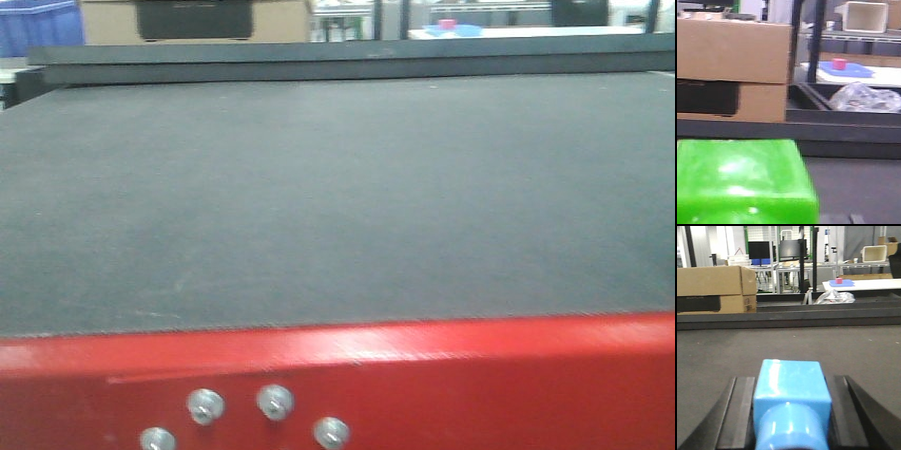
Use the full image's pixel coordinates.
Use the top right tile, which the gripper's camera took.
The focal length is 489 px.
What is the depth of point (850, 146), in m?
1.06
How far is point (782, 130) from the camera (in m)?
1.03
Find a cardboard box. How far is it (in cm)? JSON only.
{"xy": [681, 75], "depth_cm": 100.3}
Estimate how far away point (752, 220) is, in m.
0.09
